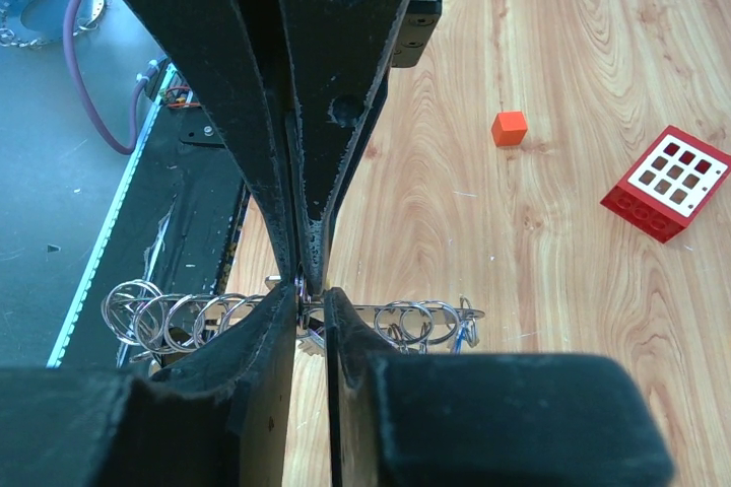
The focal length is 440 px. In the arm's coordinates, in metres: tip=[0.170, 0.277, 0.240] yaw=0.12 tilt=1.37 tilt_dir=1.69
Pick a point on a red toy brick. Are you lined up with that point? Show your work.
Red toy brick: pixel (673, 180)
Going straight down, the gripper lands at: (326, 396)
Error right in the image ≈ 0.310 m
Error up in the image ≈ 0.173 m
Image right, in the arm's axes = (cos(yaw), sin(yaw)) = (cos(0.12), sin(0.12)) = (0.993, 0.120)
Image up, in the arm's axes = (-sin(yaw), cos(yaw)) = (-0.120, 0.993)
Move = error right · image right + error up · image up = 0.310 · (0.993, 0.120) + 0.173 · (-0.120, 0.993) = (0.287, 0.209) m
Target = tip + move = (0.170, 0.277) + (0.287, 0.209) = (0.457, 0.486) m
Distance to move = √(0.287² + 0.209²) = 0.355 m
Lined up (within 0.02 m)? 0.355 ≥ 0.02, so no
